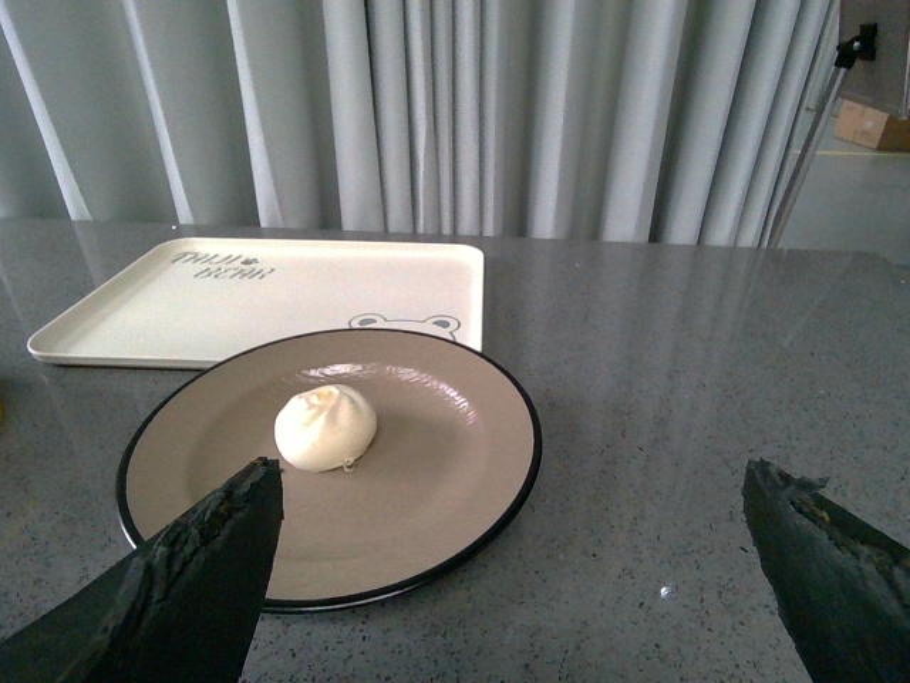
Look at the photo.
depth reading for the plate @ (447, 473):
31 cm
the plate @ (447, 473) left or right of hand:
left
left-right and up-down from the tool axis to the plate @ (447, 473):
left: 1 cm, down: 15 cm
